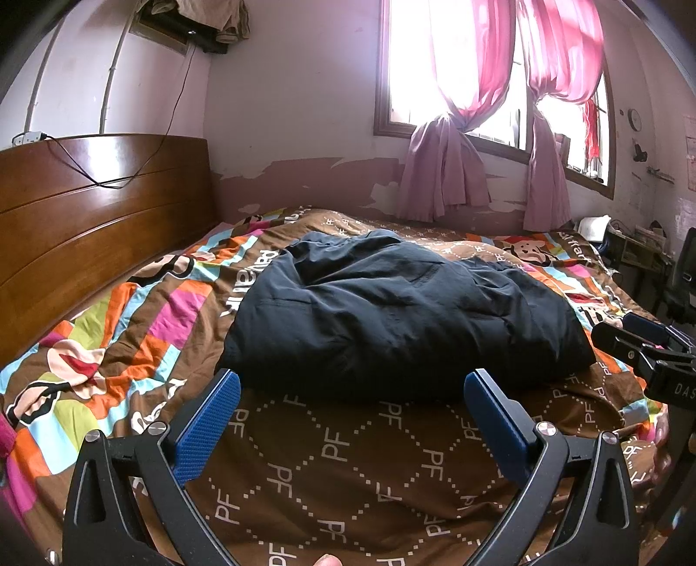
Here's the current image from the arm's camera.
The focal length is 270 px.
sensor-to-surface at (305, 368) distance: 23.5 cm.
the surface at (369, 394) vs the surface at (418, 280) closest: The surface at (369, 394).
the surface at (360, 299) depth (from camera): 28.9 cm.
the surface at (250, 142) depth value: 113.8 cm.
